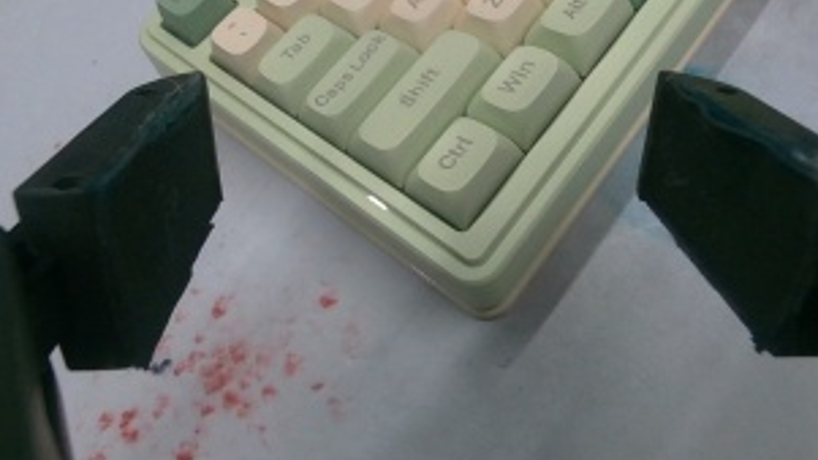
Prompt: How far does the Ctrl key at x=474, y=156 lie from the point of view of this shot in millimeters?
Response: 128

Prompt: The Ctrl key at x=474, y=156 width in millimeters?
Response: 22

